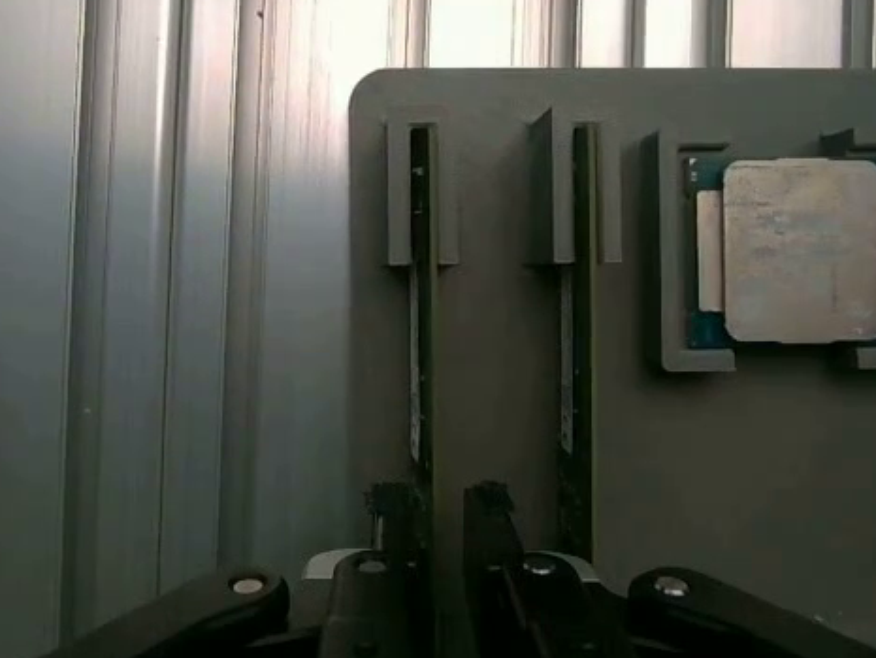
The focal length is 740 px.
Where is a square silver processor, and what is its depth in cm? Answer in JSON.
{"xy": [807, 219], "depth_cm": 17.3}
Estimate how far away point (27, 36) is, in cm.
19.2
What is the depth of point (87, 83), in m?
0.194
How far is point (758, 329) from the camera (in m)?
0.173
